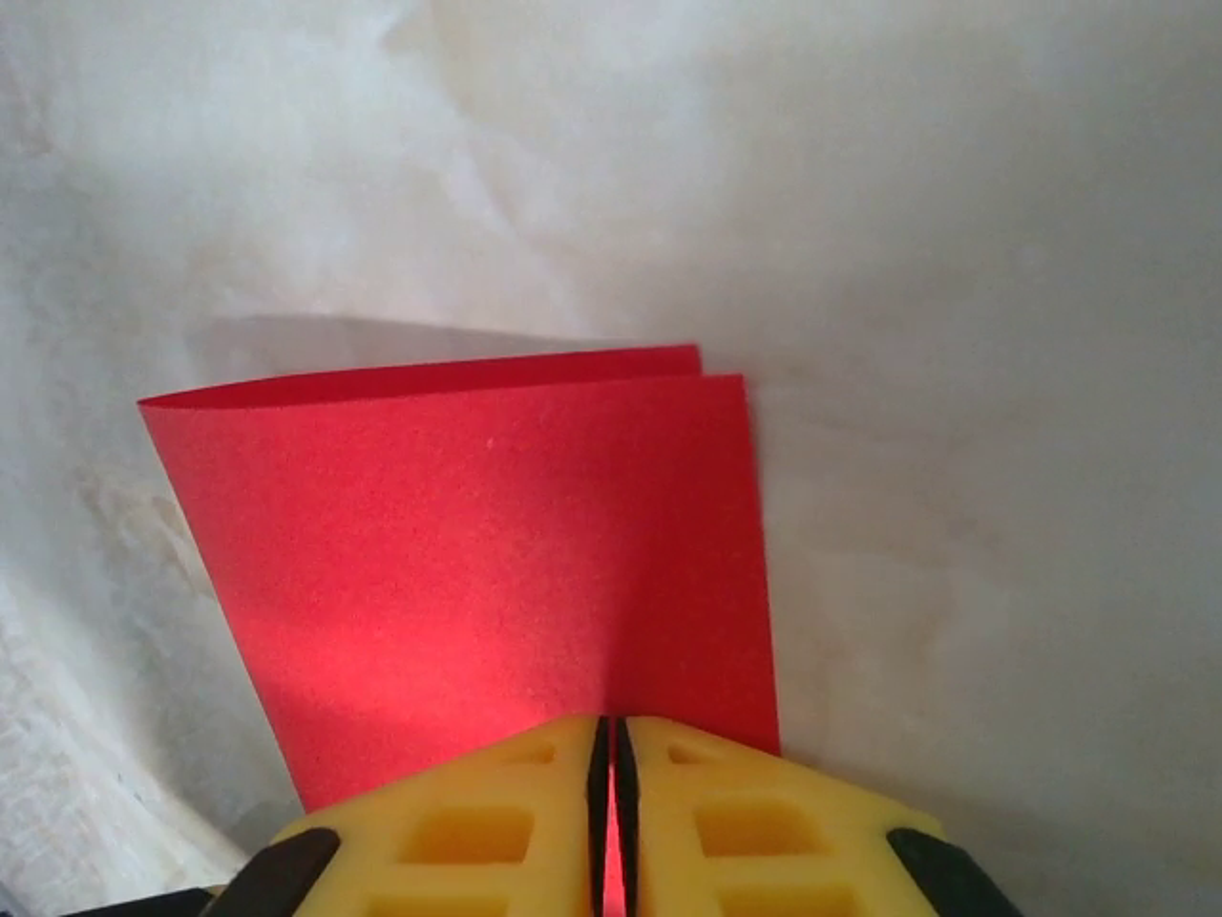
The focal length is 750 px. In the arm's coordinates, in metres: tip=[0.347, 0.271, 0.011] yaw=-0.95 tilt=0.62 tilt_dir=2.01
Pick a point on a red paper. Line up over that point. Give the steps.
Red paper: pixel (461, 554)
Going straight down, the gripper lands at: (622, 744)
Offset right in the picture: about -0.020 m
Offset up in the picture: about 0.023 m
Picture right, in the arm's axes = (cos(yaw), sin(yaw)) = (cos(-0.95), sin(-0.95)) = (0.582, -0.813)
Picture up, in the arm's axes = (-sin(yaw), cos(yaw)) = (0.813, 0.582)
Move = offset right * picture right + offset up * picture up = -0.020 * (0.582, -0.813) + 0.023 * (0.813, 0.582) = (0.007, 0.030) m
Goal = tip + move = (0.347, 0.271) + (0.007, 0.030) = (0.354, 0.301) m
Length of the move = sqrt(0.007^2 + 0.030^2) = 0.031 m
Lined up already (within 0.02 m)? 0.031 >= 0.02, so no
